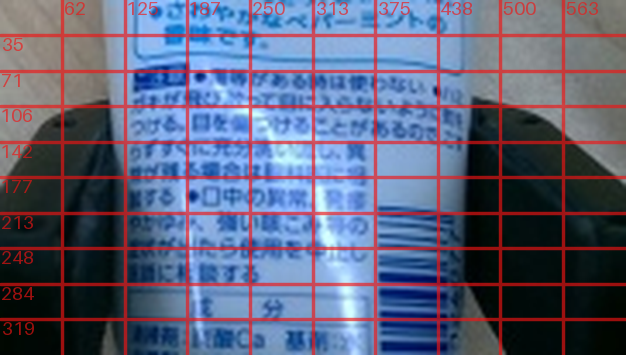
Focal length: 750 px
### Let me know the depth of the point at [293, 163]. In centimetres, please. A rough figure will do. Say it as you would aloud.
eight centimetres

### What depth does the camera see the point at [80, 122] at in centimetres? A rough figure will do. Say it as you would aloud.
eight centimetres

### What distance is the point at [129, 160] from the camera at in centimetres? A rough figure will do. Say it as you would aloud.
eight centimetres

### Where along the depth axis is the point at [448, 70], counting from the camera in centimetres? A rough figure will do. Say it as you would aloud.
eight centimetres

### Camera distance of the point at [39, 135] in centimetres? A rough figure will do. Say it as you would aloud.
eight centimetres

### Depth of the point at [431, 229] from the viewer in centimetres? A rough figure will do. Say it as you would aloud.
eight centimetres

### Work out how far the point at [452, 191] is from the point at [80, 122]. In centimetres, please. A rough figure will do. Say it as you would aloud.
four centimetres

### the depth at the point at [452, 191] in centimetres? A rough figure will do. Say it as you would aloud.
eight centimetres

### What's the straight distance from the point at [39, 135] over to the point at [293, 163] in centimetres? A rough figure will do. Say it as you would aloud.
three centimetres

